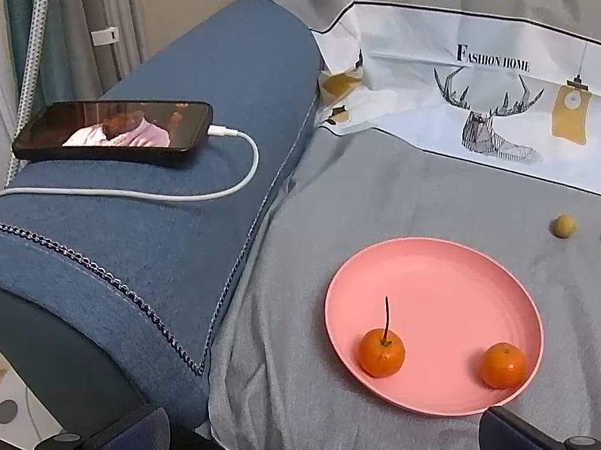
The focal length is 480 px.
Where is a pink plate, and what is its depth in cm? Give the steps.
Location: (443, 283)
Edge pixels: (327, 289), (539, 364)
Span in pixels = √((539 - 327)² + (364 - 289)²) = 225 px
True span ≈ 20.1 cm
Distance = focal length × true span / span in pixels = 480 × 20.1 / 225 = 42.9 cm
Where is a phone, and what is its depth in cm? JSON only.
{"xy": [116, 129], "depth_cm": 33.5}
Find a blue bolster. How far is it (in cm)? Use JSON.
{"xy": [135, 251], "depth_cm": 29.2}
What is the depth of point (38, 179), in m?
0.301
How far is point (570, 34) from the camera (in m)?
0.610
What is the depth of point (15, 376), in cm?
84.3
